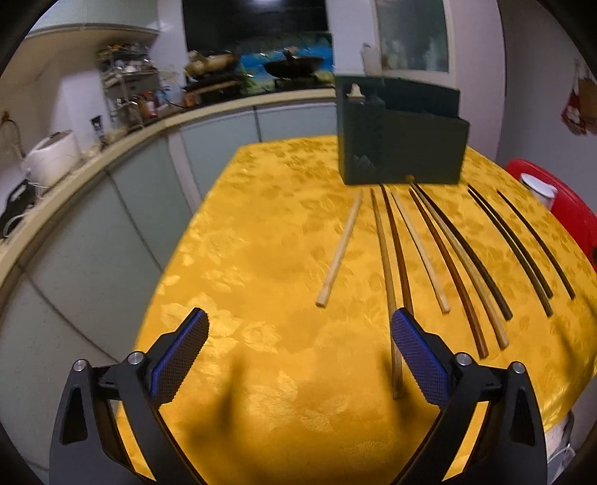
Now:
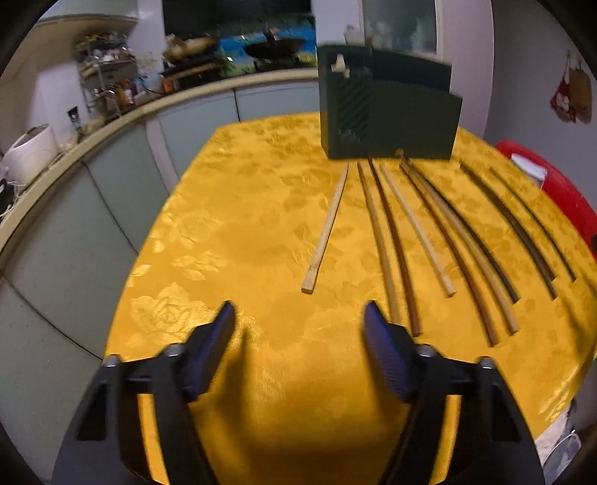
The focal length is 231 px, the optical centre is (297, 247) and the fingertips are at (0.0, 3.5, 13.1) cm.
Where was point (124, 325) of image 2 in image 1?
[155, 329]
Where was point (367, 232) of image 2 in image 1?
[375, 256]
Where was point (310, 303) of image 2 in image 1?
[323, 315]
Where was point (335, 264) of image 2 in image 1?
[346, 282]
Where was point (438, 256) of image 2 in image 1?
[438, 277]
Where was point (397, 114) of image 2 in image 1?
[408, 142]
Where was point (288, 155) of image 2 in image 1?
[307, 179]
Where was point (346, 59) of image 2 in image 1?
[361, 88]
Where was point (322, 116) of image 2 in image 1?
[339, 142]
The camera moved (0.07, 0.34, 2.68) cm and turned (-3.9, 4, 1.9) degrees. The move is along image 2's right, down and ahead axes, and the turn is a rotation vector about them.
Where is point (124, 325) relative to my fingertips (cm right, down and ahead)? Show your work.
Match in image 1: (155, 329)
Lens distortion: too large to triangulate
Depth: about 13.8 cm
Right of the camera: about -13.9 cm
Down from the camera: about 6.3 cm
From the fingertips = (right, down, depth) - fingertips = (-13.9, 6.3, 13.8) - (0.0, 3.5, 13.1) = (-13.9, 2.8, 0.7) cm
Between the fingers? no
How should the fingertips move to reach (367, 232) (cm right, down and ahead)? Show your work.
Match in image 1: (375, 256)
Lens distortion: too large to triangulate
Depth: about 19.1 cm
Right of the camera: about 6.0 cm
Down from the camera: about -1.3 cm
From the fingertips = (right, down, depth) - fingertips = (6.0, -1.3, 19.1) - (0.0, 3.5, 13.1) = (6.0, -4.8, 6.0) cm
Between the fingers? no
